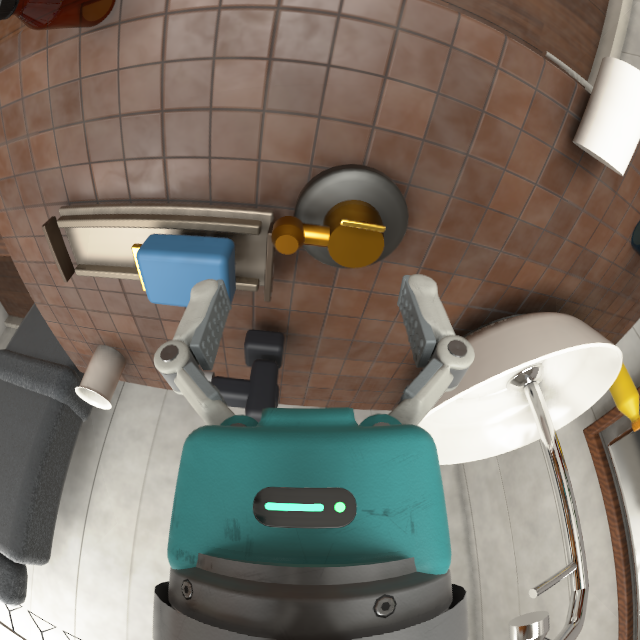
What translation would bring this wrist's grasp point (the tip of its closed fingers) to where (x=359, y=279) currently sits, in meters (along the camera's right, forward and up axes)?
(0.052, 0.248, 0.038)

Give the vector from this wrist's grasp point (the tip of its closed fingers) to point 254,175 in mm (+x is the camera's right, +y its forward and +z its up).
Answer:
(-62, 148, 130)

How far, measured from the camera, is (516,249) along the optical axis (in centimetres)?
32.5

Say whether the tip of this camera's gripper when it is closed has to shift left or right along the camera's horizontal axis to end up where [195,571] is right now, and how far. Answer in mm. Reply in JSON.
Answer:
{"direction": "left", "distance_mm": 19}

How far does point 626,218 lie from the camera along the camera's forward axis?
0.856ft

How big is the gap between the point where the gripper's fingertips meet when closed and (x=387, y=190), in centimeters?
19.2

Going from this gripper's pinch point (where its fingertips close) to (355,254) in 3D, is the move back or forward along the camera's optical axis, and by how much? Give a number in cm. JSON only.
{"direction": "forward", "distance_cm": 15.4}

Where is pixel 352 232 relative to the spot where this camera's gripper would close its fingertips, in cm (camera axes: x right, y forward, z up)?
(3.1, 13.7, 6.5)

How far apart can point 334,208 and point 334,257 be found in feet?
0.155

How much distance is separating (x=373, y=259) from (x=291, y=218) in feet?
0.281

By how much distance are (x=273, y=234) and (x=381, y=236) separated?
0.096 meters

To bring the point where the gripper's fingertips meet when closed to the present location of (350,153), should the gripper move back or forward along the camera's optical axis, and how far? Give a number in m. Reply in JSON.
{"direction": "forward", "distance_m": 0.133}

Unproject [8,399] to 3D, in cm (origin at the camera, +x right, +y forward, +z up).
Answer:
(-136.6, 77.2, -34.9)

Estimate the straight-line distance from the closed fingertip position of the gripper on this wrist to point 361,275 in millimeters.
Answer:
253

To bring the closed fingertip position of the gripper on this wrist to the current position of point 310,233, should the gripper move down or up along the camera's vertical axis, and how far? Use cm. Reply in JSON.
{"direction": "up", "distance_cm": 6.4}

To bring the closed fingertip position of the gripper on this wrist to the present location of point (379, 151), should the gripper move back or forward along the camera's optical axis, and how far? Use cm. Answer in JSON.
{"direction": "forward", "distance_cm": 13.0}

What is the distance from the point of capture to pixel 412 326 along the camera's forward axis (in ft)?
0.343

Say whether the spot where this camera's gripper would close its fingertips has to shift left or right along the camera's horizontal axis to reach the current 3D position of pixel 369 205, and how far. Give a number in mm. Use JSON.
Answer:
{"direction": "right", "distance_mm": 50}

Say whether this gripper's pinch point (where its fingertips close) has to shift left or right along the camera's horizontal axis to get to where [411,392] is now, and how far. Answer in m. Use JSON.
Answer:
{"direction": "right", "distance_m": 0.028}

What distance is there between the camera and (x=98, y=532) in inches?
36.32
